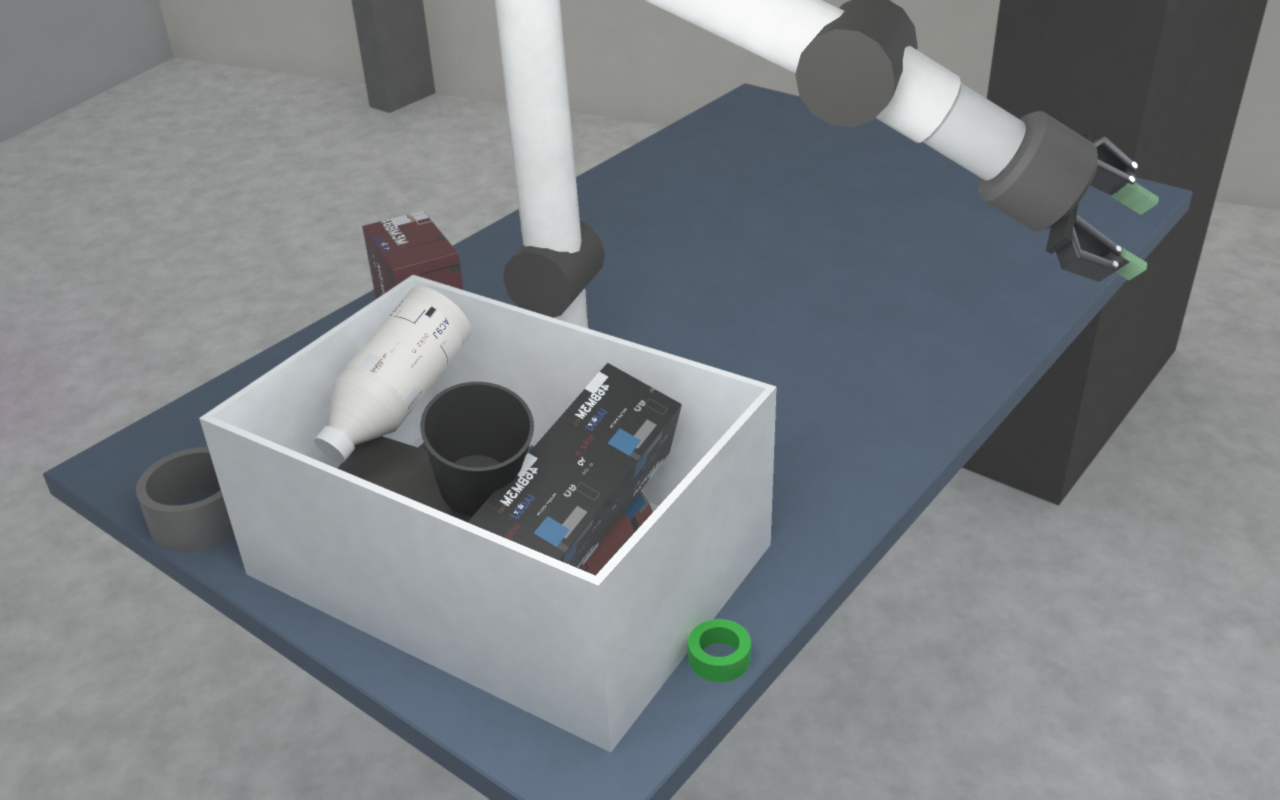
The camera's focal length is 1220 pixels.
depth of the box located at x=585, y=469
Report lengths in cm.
93.9 cm or so.
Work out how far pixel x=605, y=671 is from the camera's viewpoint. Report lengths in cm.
84.9 cm from the camera.
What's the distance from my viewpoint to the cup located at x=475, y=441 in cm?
Depth: 96.9 cm.
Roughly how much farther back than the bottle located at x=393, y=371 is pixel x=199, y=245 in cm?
230.8 cm.
